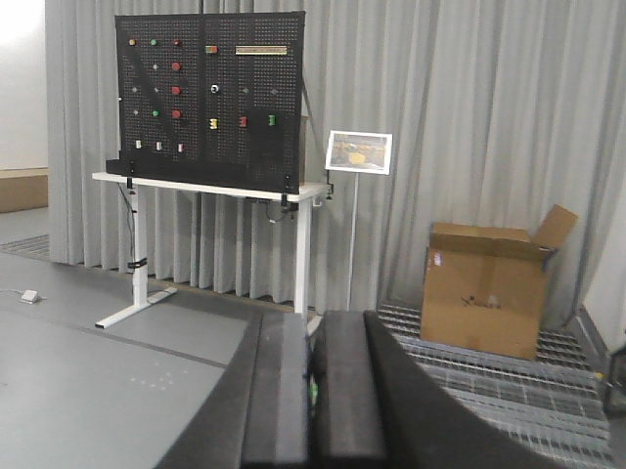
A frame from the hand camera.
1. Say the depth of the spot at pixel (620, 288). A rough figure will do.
approx. 2.4 metres
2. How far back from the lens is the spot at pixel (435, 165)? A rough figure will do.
approx. 2.7 metres
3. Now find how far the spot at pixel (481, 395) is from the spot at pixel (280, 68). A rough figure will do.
approx. 1.6 metres
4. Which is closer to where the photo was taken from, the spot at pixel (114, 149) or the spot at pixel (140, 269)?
the spot at pixel (140, 269)
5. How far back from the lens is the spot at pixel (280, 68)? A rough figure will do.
approx. 2.1 metres
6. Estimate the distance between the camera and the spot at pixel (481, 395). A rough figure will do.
approx. 2.0 metres
